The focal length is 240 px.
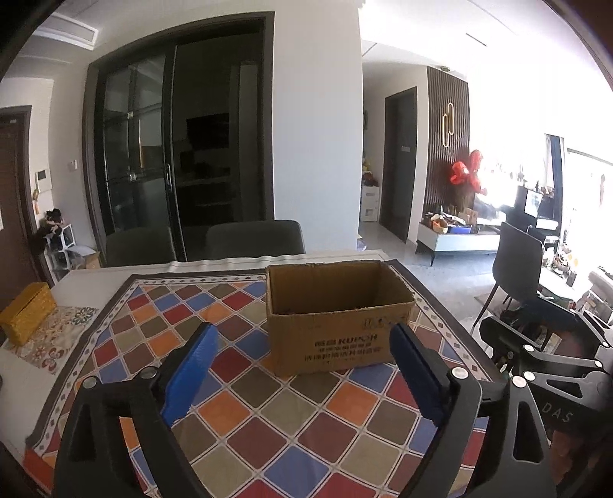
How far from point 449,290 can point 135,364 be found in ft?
7.548

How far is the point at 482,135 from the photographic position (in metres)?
2.044

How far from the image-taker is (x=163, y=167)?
1.363m

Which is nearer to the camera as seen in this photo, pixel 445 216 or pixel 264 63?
pixel 264 63

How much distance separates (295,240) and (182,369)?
0.800 metres

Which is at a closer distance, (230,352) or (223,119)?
(230,352)

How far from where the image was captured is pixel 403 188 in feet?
9.841

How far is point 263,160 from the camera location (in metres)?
1.365

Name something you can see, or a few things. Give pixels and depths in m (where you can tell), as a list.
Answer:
- yellow woven box (27, 312)
- white table (76, 280)
- small flowery mat (58, 337)
- checkered cloth (248, 413): 0.308 m

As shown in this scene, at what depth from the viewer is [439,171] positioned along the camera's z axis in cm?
223.3

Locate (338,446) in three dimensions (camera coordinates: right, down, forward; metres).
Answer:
(0.049, 0.264, 0.255)

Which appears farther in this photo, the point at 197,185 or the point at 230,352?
the point at 197,185

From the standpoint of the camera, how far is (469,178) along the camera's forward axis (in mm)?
2098

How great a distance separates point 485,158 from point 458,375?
3.404 metres

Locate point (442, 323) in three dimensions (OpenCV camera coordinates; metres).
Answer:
(0.338, 0.152, 0.489)

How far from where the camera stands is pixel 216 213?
1.874 m

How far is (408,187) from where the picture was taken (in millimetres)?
2847

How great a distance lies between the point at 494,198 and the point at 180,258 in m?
3.753
